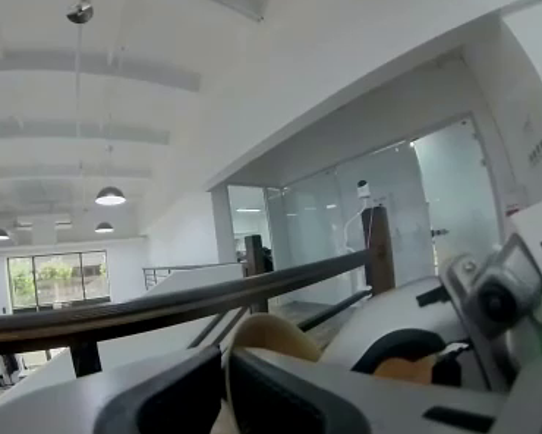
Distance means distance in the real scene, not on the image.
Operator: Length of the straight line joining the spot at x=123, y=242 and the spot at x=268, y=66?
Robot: Close to 20.1 feet.
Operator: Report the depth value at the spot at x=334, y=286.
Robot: The camera is 13.7 feet from the spot at x=334, y=286.
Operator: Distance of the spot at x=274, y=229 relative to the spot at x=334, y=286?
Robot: Approximately 5.6 feet.
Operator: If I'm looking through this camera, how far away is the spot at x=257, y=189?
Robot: It's roughly 16.1 feet from the lens.
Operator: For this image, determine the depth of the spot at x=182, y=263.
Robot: Somewhere near 15.1 feet.
